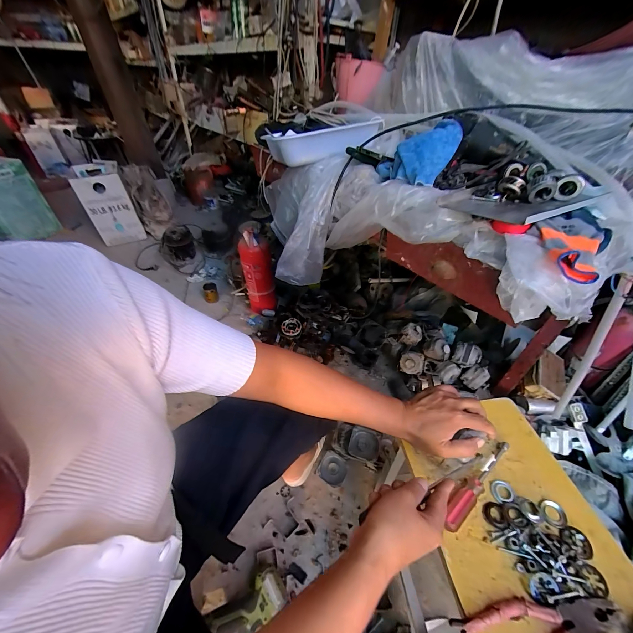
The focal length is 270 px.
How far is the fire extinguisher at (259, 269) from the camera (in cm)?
121.8
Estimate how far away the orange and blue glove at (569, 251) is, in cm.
43.0
